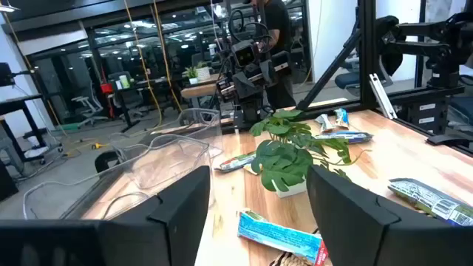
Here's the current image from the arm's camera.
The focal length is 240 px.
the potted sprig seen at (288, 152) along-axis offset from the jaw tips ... 21.1 cm
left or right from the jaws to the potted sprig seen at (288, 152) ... Right
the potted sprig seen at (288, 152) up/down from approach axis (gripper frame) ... Down by 8.1 cm
